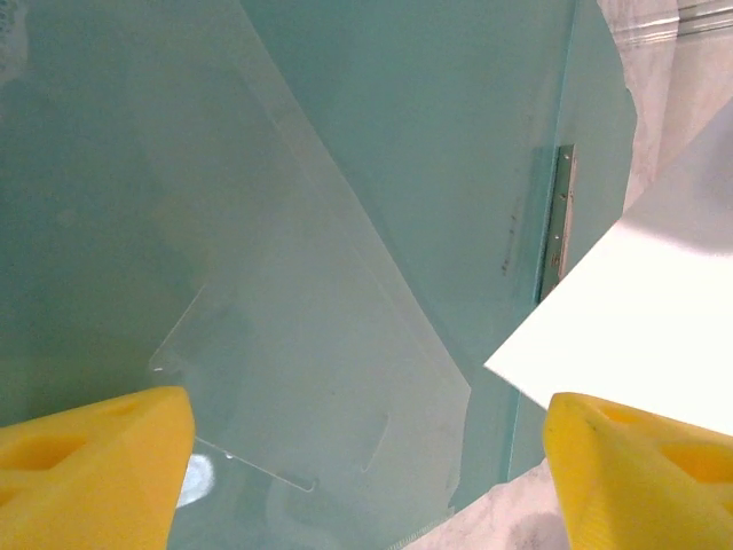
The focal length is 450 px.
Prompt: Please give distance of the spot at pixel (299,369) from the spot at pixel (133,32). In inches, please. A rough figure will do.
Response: about 3 in

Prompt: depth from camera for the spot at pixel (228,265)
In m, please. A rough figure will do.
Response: about 0.10 m

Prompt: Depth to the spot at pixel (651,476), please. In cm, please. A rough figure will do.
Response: about 6 cm

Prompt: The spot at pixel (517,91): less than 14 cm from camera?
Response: no

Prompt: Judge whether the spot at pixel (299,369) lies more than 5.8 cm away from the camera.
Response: yes

